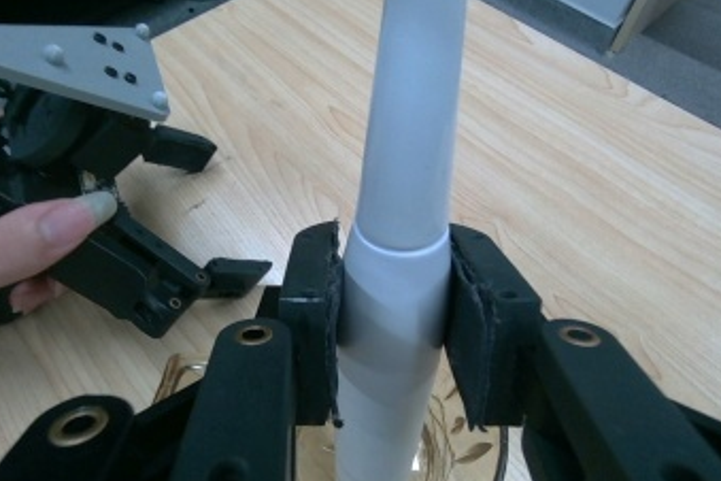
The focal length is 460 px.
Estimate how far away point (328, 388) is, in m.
0.08
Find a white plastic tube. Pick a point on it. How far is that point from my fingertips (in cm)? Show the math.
Where the fingertips would meet: at (384, 258), depth: about 11.2 cm
White plastic tube: at (396, 250), depth: about 8.3 cm
Ahead = object depth - fingertip depth = 8.3 - 11.2 = -2.9 cm
Right of the fingertips: about 0.0 cm
Down from the fingertips: about -0.3 cm
Straight-line distance = sqrt(ahead^2 + right^2 + down^2) = sqrt((-2.9)^2 + 0.0^2 + (-0.3)^2) = 2.9 cm
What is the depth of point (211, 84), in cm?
35.1
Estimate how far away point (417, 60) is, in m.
0.07
